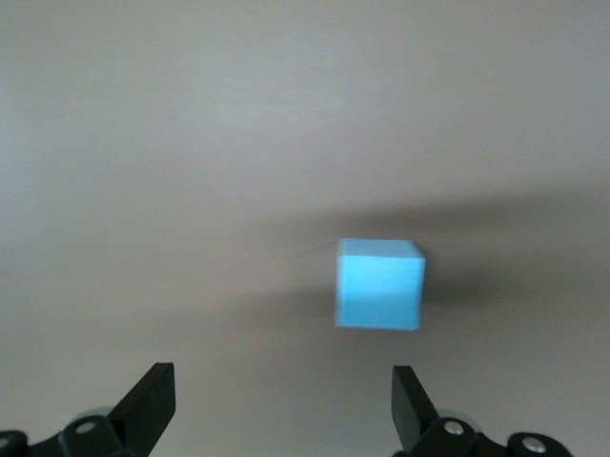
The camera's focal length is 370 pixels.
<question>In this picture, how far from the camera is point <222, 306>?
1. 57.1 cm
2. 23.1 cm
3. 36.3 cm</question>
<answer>3.</answer>
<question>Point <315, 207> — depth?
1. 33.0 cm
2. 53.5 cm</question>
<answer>1.</answer>
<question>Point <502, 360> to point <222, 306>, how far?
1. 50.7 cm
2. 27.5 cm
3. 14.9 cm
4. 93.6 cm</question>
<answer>2.</answer>
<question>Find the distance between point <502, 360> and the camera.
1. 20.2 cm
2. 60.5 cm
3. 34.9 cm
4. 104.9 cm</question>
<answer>3.</answer>
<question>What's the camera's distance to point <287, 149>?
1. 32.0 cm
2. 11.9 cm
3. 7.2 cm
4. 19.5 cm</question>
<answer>1.</answer>
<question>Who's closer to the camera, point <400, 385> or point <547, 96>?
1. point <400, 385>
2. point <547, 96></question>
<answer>1.</answer>
